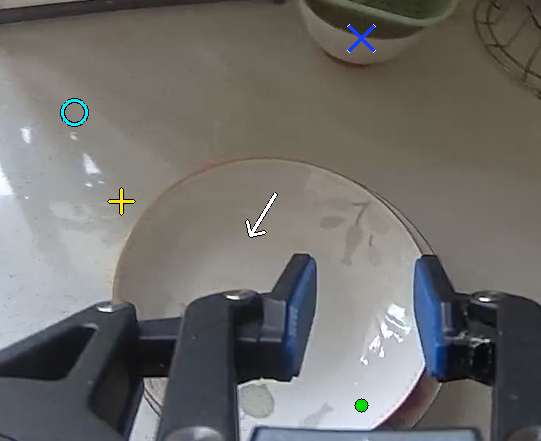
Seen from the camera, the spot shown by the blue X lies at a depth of 0.423 m.
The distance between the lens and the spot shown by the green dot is 0.342 m.
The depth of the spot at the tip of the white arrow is 0.390 m.
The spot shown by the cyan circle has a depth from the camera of 0.440 m.
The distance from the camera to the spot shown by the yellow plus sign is 0.409 m.
